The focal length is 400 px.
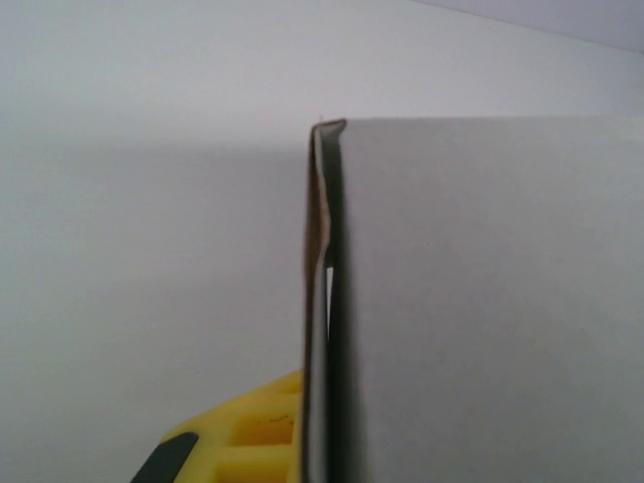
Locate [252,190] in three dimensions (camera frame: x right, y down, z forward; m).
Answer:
(-0.040, -0.031, 0.238)

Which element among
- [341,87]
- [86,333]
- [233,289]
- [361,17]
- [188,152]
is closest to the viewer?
[86,333]

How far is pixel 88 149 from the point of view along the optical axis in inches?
8.50

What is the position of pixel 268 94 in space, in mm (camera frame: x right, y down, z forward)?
(-37, -107, 286)

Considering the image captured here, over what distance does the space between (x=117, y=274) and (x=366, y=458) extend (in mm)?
168

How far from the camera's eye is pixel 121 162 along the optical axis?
218 millimetres

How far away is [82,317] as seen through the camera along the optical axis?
6.79 inches

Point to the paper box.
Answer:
[484,302]

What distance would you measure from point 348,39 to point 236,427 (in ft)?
1.20

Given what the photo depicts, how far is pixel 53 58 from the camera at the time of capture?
240 mm

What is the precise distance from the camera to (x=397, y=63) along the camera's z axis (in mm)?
367

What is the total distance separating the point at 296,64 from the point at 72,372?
0.26 metres

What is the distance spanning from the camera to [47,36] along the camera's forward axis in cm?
24.7

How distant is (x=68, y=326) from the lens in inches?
6.66

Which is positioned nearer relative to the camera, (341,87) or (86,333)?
(86,333)

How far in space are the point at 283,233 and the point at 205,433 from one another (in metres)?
0.17

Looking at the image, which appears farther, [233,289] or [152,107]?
[152,107]

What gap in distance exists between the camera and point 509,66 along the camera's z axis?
444 mm
